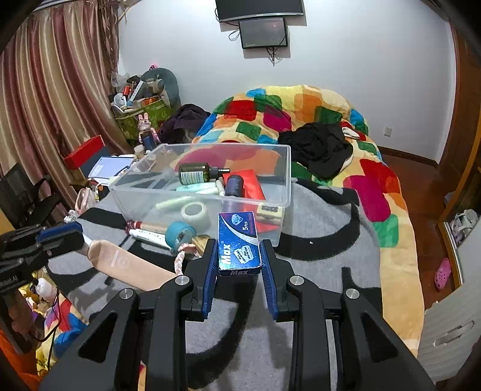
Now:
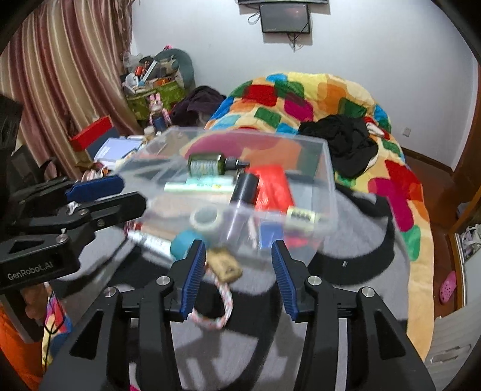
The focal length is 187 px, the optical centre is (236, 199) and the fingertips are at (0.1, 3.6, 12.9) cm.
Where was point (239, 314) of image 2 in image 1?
[221, 285]
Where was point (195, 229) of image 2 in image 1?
[185, 220]
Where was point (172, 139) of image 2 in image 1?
[161, 155]
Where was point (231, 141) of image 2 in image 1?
[215, 154]
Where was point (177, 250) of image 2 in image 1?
[170, 238]
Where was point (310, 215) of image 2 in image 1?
[278, 206]
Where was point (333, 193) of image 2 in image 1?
[290, 183]
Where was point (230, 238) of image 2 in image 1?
[212, 226]
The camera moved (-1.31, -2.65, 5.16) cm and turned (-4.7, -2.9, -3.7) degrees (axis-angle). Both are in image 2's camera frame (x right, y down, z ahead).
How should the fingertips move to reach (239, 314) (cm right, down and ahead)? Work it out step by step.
In image 1: (221, 285)
Lens distortion: too large to triangulate
Depth ≈ 14.3 cm
Right of the camera ≈ 0.2 cm
Down from the camera ≈ 10.2 cm
Offset = (right, down, depth) - fingertips = (0.2, 10.2, 14.3) - (0.1, 3.6, 12.9) = (0.1, 6.6, 1.4) cm
Between the fingers? no
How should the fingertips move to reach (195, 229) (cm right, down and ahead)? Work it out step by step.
In image 1: (185, 220)
Lens distortion: small
Without the rotation = (185, 220) rotated by (4.7, 2.9, 3.7) degrees = (195, 201)
Shift in y = 201 - 229 = -28 px
Pixels from centre = 201 - 199 = 2 px
Depth = (focal length · move down - pixels from centre · move ahead) / shift = (187 · (-2.65) - 2 · 5.16) / (-28) = (-495.55 - 10.32) / (-28) = -505.87 / (-28) = 18.1 cm
Right of the camera = (x - centre x) · depth / focal length = (195 - 236) · 18.1 / 187 = -4.0 cm
Down from the camera = (y - centre y) · depth / focal length = (229 - 199) · 18.1 / 187 = 2.9 cm
Offset = (right, down, depth) - fingertips = (-4.0, 2.9, 18.1) - (0.1, 3.6, 12.9) = (-4.1, -0.7, 5.2) cm
Between the fingers? no
